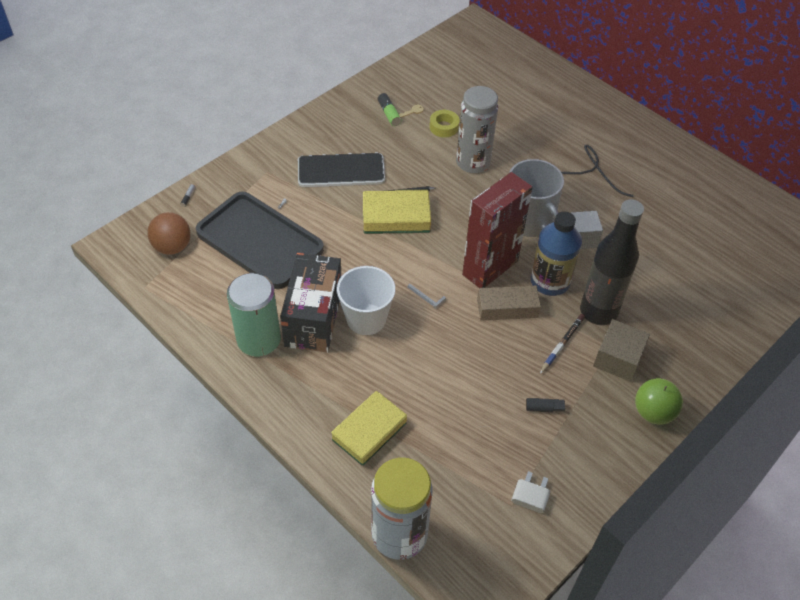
Estimate the real-world distance between point (632, 342) and the ball at pixel (168, 233). Answer: I'd say 0.72m.
does the camera sit more than 1m from point (314, 174) Answer: Yep.
Is distance camera to the block at pixel (588, 228) smaller than 2.7m? Answer: Yep.
For this image, determine the depth of the ball at pixel (168, 233). Answer: Close to 1.42m.
Compute the depth of point (632, 342) in camera coordinates. Answer: It's roughly 1.33m from the lens.
From the camera's point of view, is the tray at pixel (257, 237) more than 0.61m away? Answer: Yep.
Taking 4m as the threshold, is point (57, 509) beyond it from the camera? Answer: Nope.
From where this photo was taken, how far away is point (677, 274)? Answer: 1.47m, roughly.
